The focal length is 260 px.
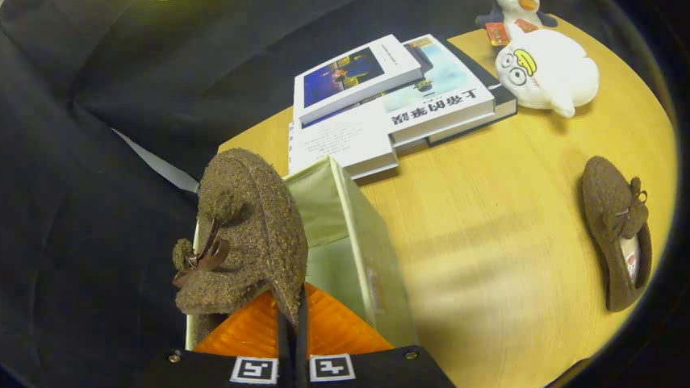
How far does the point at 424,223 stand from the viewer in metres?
0.34

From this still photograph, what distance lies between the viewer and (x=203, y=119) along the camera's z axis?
0.61m

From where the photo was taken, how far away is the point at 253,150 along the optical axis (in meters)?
0.60

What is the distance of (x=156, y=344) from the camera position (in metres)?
0.47

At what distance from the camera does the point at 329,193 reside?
268 mm

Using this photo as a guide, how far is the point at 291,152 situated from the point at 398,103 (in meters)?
0.19

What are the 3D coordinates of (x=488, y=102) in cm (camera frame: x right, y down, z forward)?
(20.9, -13.6, 30.0)

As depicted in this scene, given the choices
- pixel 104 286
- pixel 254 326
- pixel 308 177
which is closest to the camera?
pixel 254 326

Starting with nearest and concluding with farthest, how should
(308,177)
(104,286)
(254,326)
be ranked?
(254,326) < (308,177) < (104,286)

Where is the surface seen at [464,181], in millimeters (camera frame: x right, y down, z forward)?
(170, -18, 339)

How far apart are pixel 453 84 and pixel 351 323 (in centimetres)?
37.7

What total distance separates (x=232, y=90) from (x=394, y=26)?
0.45 m

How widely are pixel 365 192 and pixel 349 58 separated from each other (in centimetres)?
28.9

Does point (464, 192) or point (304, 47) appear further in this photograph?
point (304, 47)

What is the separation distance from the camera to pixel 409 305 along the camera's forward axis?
288mm

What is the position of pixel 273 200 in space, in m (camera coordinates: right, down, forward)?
(-0.039, 0.004, 0.138)

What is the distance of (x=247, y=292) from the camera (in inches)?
4.47

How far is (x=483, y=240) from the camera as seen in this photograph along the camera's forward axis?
0.948ft

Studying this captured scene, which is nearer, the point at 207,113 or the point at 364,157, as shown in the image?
the point at 364,157

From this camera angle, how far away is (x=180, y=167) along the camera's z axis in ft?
2.41

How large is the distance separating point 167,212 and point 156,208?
0.142 feet

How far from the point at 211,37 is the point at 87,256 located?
71.0 cm

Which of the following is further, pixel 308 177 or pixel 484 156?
pixel 484 156
